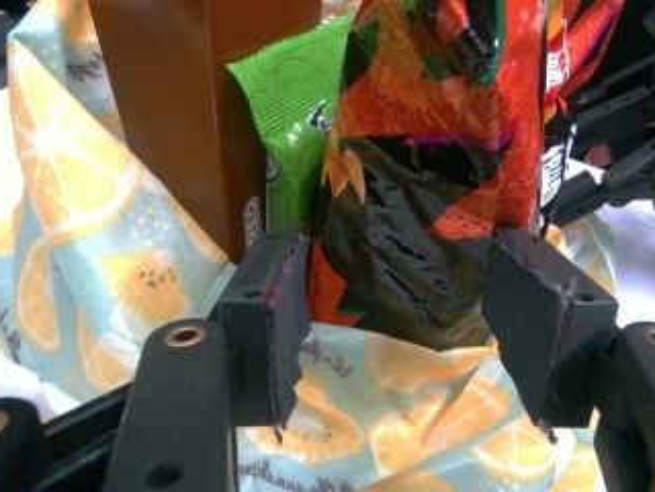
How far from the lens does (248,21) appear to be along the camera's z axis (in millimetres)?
137

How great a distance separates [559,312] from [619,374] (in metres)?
0.012

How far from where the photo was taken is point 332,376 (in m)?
0.154

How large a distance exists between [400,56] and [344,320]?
9.1cm

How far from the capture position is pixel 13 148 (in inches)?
13.78

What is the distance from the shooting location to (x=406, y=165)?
0.326 ft

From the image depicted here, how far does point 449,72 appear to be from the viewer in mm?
83

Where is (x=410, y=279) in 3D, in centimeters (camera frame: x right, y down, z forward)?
(2.3, 0.9, 12.2)

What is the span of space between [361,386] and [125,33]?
140 millimetres

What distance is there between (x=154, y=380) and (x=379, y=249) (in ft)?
0.238

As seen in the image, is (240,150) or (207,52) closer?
(207,52)

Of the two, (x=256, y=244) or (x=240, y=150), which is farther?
(x=240, y=150)

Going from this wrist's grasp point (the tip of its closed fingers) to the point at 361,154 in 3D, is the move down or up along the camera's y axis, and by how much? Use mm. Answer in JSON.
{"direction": "up", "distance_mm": 30}

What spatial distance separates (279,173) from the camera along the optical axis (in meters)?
0.160

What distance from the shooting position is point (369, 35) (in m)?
0.091

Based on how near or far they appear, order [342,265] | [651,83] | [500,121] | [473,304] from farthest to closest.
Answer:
[651,83], [342,265], [473,304], [500,121]

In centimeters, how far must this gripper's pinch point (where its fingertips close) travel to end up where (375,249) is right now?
1.3

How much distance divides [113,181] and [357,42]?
3.73 inches

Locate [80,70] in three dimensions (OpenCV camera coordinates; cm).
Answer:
(-9.1, -6.5, 17.0)

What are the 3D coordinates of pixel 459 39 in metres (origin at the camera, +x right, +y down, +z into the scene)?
(0.024, -0.037, 0.078)

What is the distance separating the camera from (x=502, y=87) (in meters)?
0.082

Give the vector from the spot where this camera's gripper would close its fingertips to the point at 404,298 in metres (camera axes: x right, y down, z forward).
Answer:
(0.005, 0.007, 0.015)

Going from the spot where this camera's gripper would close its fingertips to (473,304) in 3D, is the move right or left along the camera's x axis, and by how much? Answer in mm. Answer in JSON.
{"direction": "right", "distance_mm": 22}

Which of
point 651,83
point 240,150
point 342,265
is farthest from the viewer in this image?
point 651,83

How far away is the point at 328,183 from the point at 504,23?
0.215 feet

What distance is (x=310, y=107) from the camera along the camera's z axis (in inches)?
6.22
